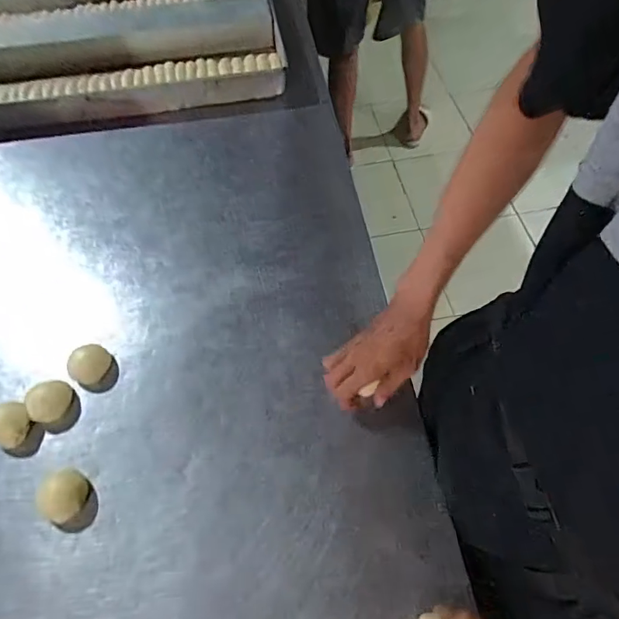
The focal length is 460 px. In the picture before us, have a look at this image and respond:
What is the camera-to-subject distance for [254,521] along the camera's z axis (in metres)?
0.513

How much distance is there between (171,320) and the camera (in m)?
0.645

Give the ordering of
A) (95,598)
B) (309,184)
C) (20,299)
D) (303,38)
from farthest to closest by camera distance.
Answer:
(303,38) → (309,184) → (20,299) → (95,598)

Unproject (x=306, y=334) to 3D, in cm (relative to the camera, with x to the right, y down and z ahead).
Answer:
(-0.4, 3.6, 64.7)

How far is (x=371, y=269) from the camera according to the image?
69.8cm

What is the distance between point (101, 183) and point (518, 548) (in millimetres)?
785

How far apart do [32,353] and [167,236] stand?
0.255 m

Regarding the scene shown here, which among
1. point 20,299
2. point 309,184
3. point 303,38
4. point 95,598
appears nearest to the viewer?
point 95,598

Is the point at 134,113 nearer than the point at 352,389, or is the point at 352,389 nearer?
the point at 352,389

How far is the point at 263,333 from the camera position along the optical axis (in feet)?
2.118

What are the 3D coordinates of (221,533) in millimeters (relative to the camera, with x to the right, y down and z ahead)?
(-99, 250, 508)

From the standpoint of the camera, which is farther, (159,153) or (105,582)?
(159,153)

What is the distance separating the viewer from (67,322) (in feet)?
2.170

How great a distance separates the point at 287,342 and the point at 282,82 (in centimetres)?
51.1

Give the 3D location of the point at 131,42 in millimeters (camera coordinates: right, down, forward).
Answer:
(-341, -511, 870)

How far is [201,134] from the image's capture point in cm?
81.4

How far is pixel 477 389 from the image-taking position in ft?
1.450

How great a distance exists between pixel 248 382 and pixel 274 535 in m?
0.187

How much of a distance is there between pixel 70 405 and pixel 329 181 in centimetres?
52.3

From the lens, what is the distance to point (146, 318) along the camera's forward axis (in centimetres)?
64.9

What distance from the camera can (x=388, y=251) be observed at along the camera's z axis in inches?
69.03

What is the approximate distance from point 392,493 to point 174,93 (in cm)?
75.1

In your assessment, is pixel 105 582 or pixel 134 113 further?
pixel 134 113
